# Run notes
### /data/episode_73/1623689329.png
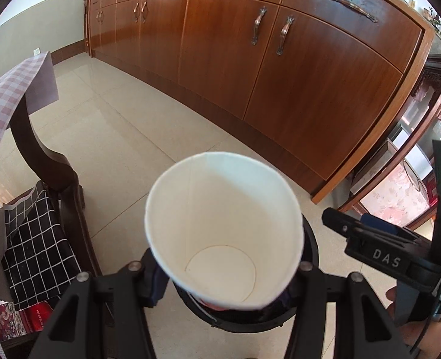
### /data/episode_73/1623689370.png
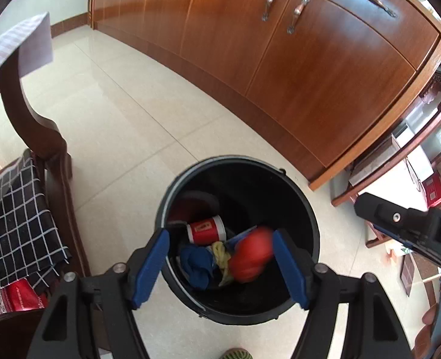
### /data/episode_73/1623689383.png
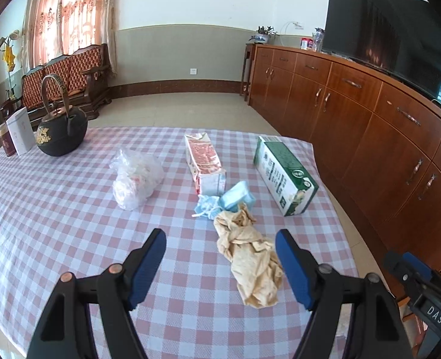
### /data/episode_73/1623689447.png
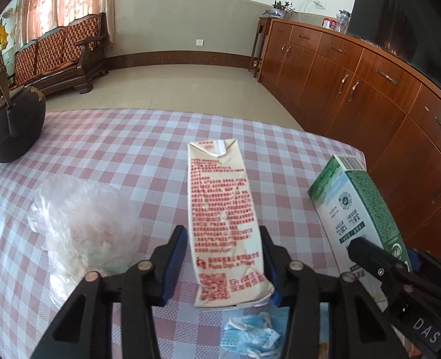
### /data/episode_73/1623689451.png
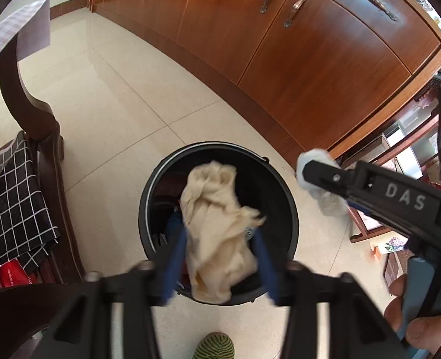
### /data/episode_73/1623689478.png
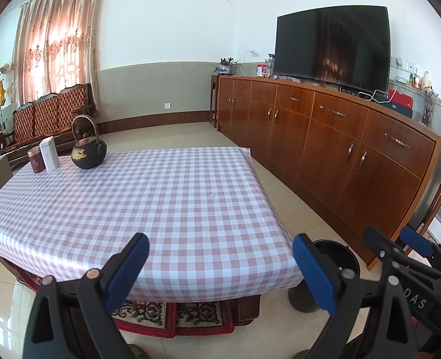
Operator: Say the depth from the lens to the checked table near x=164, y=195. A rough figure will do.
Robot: 0.44 m, roughly.
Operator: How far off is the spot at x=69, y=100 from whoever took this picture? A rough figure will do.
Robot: 1.74 m, roughly.
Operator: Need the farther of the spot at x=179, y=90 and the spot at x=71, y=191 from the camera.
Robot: Farther: the spot at x=179, y=90
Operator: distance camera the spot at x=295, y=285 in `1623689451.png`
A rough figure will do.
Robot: The depth is 0.06 m.
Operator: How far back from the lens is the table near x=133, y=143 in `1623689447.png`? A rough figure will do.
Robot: Looks like 0.20 m.
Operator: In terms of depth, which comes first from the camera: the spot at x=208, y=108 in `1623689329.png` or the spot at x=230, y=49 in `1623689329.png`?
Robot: The spot at x=230, y=49 in `1623689329.png` is closest.
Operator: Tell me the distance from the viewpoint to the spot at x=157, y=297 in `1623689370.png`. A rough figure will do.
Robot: That's 0.34 m.
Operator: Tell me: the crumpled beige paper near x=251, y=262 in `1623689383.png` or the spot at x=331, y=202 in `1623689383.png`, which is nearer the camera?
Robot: The crumpled beige paper near x=251, y=262 in `1623689383.png` is closer to the camera.
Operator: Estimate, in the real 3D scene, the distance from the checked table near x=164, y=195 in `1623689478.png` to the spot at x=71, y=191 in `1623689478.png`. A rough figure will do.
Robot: About 0.31 m.
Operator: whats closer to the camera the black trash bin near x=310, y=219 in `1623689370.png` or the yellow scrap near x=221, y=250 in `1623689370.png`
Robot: The black trash bin is closer to the camera.
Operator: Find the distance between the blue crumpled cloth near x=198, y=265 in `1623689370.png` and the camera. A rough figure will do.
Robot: Estimated at 0.32 m.
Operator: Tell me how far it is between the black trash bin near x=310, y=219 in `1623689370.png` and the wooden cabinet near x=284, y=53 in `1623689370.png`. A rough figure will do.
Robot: Somewhere around 0.46 m.
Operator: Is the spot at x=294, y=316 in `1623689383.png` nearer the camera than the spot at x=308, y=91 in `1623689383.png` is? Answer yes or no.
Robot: yes
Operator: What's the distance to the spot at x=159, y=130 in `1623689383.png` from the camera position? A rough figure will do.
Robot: Roughly 0.41 m.
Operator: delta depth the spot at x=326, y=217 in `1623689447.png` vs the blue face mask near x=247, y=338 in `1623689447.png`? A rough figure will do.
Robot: 0.08 m, approximately.
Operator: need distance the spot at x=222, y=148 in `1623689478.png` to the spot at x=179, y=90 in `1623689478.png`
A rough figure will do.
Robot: Straight line: 2.23 m.
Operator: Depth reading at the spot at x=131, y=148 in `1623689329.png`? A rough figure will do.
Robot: The spot at x=131, y=148 in `1623689329.png` sits about 0.64 m away.
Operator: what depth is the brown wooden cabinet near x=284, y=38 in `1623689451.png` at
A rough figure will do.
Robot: It's about 0.39 m away.
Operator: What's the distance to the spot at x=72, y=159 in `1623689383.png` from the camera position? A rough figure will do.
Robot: Its depth is about 0.30 m.
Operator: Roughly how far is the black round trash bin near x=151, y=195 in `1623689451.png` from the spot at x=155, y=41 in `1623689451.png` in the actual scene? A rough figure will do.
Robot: My estimate is 0.94 m.
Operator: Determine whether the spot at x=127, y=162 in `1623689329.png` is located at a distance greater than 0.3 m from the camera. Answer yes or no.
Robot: yes
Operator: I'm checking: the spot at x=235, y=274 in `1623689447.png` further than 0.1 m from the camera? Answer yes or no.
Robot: no
